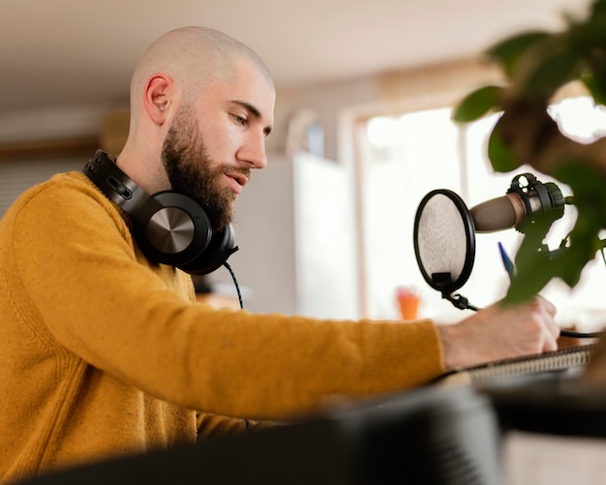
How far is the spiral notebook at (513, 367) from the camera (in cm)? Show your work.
Edge pixels: (433, 383), (592, 352)
True span across the line of sight ≈ 13.6 cm
Span in the image = sqrt((592 - 433)^2 + (383 - 352)^2) = 162 px
Focal length ≈ 750 px
Distance from the camera = focal length * true span / span in the image = 750 * 13.6 / 162 = 63.0 cm
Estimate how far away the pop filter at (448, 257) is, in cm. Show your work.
Edge pixels: (447, 189), (447, 300)
True span across the line of sight ≈ 13.5 cm
Span in the image = 300 - 189 = 111 px
Distance from the camera = focal length * true span / span in the image = 750 * 13.5 / 111 = 91.2 cm
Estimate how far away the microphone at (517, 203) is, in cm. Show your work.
Edge pixels: (469, 212), (561, 191)
True span across the line of sight ≈ 11.1 cm
Span in the image = sqrt((561 - 469)^2 + (212 - 191)^2) = 94 px
Distance from the camera = focal length * true span / span in the image = 750 * 11.1 / 94 = 88.6 cm
